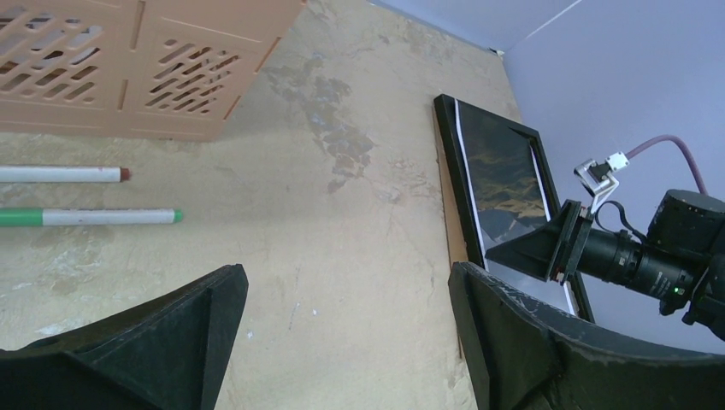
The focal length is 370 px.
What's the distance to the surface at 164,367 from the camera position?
88 millimetres
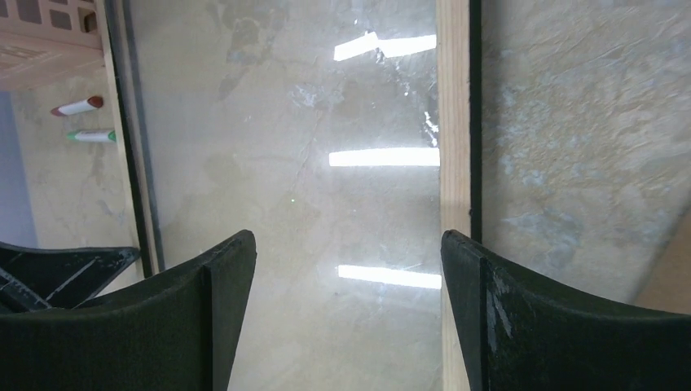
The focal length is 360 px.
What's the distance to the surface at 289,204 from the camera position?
249 millimetres
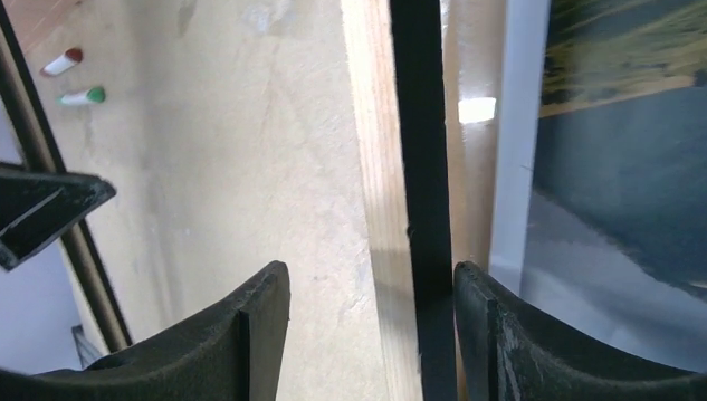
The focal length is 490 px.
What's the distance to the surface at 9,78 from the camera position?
325 millimetres
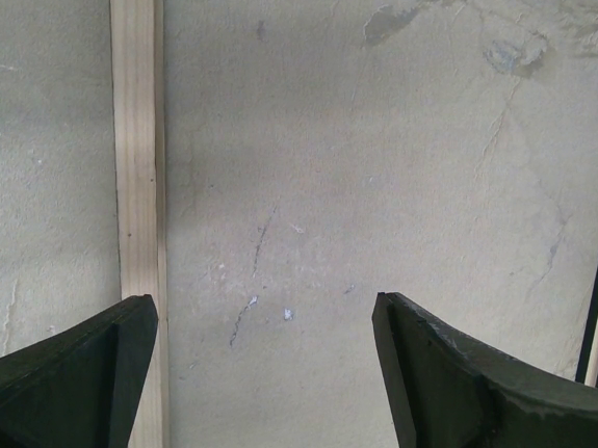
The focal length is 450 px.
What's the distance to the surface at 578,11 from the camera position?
262 millimetres
